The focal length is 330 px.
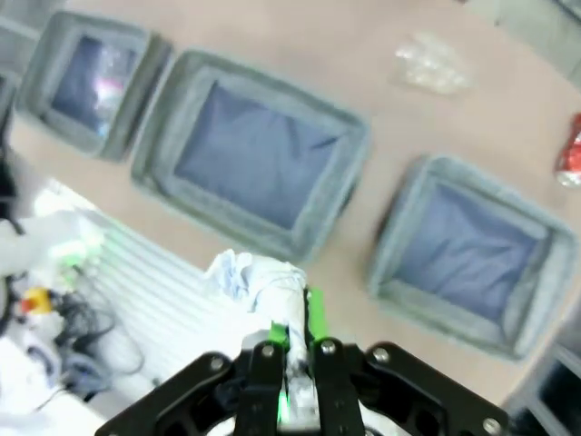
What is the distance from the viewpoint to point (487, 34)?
0.41m

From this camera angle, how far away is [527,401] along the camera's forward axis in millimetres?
1157

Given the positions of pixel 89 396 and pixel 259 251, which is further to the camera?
pixel 89 396

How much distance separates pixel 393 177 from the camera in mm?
463

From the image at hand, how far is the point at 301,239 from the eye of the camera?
1.556 feet

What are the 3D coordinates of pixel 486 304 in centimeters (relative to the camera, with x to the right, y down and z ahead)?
(31.7, 12.6, 45.8)

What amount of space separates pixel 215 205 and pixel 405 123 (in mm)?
308

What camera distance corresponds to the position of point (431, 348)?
19.09 inches

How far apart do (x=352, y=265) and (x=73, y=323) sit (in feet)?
2.39

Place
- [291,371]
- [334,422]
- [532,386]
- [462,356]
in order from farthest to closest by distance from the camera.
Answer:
[532,386]
[462,356]
[291,371]
[334,422]

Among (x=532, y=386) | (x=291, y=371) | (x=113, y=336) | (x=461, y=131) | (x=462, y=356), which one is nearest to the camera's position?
(x=291, y=371)

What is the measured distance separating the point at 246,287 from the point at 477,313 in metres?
0.47

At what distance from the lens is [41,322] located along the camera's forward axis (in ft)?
2.41

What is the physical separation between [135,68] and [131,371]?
0.71 m

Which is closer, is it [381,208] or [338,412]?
[338,412]

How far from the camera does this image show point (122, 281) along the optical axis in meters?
0.70

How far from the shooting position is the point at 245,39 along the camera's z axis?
1.524 ft

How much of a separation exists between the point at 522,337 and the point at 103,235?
0.85 metres

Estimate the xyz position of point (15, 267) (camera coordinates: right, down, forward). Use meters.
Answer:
(-0.537, 0.081, 0.494)

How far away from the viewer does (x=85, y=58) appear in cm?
49.6

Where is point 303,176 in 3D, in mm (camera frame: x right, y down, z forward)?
(22, -71, 475)

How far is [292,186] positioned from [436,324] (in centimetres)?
29.3

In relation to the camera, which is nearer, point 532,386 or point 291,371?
point 291,371
